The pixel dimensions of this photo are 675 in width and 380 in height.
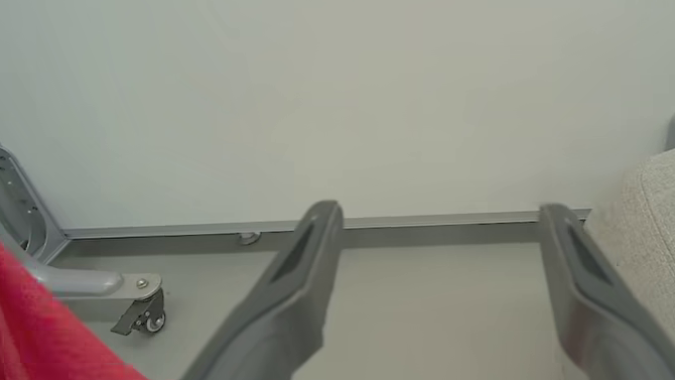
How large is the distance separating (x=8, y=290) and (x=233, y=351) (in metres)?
0.180

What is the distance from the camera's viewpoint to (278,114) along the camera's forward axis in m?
0.678

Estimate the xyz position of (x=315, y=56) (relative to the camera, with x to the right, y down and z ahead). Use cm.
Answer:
(-2.5, -16.5, 62.0)

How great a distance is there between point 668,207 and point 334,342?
0.478 metres

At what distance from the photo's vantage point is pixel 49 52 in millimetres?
688

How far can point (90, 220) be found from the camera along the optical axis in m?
0.859

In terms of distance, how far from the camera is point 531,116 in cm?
60.8

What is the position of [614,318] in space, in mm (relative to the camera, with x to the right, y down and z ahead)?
(43, 20, 72)

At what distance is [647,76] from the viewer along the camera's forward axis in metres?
0.548

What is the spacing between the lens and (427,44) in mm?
582

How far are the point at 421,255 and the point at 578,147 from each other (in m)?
0.292

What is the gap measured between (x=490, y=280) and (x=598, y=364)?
26.13 inches

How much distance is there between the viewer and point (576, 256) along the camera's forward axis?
0.087 metres

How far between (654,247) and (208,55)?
54.9 cm

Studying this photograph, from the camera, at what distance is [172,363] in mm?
708

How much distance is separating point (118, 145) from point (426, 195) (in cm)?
44.5

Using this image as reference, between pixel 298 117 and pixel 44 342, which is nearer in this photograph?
pixel 44 342

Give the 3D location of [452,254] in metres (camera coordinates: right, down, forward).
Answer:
(0.181, 0.102, 0.759)

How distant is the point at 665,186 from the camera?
1.030 ft

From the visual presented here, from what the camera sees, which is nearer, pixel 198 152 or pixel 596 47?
pixel 596 47

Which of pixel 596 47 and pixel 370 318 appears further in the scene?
pixel 370 318

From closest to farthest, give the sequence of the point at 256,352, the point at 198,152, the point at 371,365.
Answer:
the point at 256,352, the point at 371,365, the point at 198,152

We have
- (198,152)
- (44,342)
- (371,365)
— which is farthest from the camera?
(198,152)
